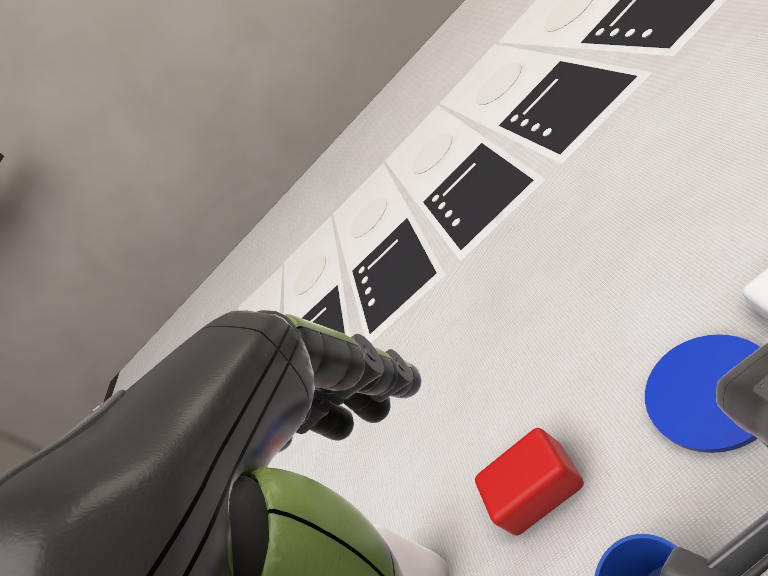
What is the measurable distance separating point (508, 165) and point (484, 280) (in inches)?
9.43

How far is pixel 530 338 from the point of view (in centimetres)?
68.2

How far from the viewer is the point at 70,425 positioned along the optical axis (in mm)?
2831

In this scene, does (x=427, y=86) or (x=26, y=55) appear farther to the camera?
(x=26, y=55)

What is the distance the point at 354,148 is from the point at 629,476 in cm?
123.7

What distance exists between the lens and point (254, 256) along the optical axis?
1650mm

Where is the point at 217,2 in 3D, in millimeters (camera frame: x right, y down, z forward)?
(-606, -1040, 2045)

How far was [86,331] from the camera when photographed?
2.591 m

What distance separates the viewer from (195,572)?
0.247ft

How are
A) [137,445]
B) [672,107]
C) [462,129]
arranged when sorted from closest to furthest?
[137,445] < [672,107] < [462,129]

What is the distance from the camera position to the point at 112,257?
244.1cm

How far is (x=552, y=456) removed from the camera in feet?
1.712

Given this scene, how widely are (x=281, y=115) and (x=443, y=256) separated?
1595 mm

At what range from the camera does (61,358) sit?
2.635 m

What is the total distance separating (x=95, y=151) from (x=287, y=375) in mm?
2435

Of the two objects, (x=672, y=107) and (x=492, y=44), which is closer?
(x=672, y=107)

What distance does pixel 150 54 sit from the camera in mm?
2085

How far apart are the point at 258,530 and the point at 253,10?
230.5 centimetres

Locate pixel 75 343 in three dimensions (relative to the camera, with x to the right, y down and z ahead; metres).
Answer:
(-1.435, 0.258, 2.611)

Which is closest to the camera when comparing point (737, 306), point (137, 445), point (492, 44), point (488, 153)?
point (137, 445)

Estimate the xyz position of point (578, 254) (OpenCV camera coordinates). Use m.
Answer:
(0.244, -0.042, 0.705)

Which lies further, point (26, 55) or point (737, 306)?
point (26, 55)

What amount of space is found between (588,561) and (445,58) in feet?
4.193
